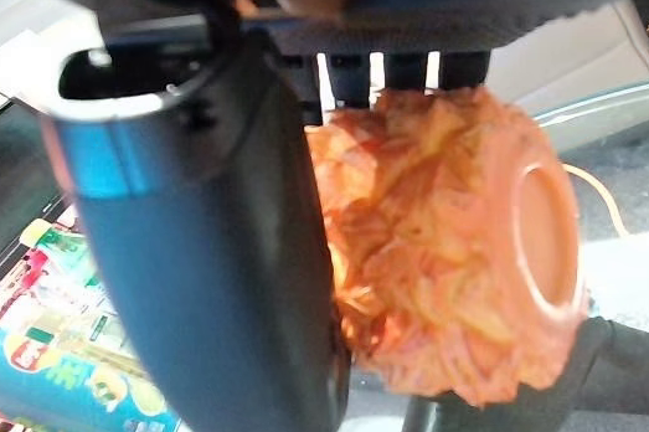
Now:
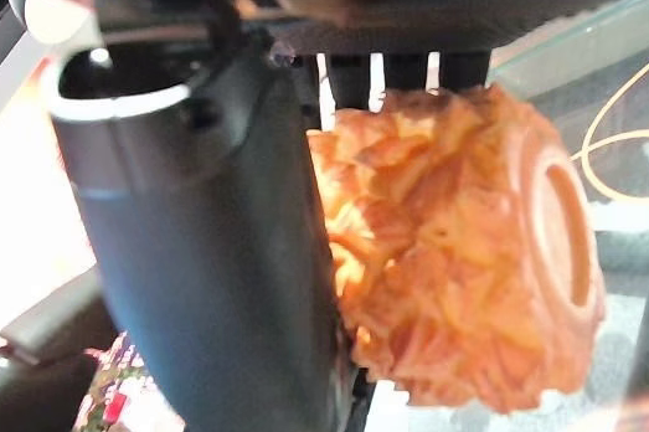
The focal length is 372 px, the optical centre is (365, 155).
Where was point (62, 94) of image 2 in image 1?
on the gripper
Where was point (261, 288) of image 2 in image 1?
on the gripper
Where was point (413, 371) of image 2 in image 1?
moved
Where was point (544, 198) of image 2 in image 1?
moved
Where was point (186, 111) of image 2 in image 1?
on the gripper
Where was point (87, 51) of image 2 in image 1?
on the gripper
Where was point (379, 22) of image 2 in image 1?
on the gripper
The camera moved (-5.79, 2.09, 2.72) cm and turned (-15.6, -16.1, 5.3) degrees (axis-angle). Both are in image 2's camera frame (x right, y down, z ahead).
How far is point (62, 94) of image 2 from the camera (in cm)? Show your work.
Same point in image 1: it moves with the camera, so can't triangulate
Depth by eye ≈ 4.6 cm
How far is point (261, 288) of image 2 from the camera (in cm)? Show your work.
Same point in image 1: it moves with the camera, so can't triangulate
Depth by eye ≈ 6.0 cm
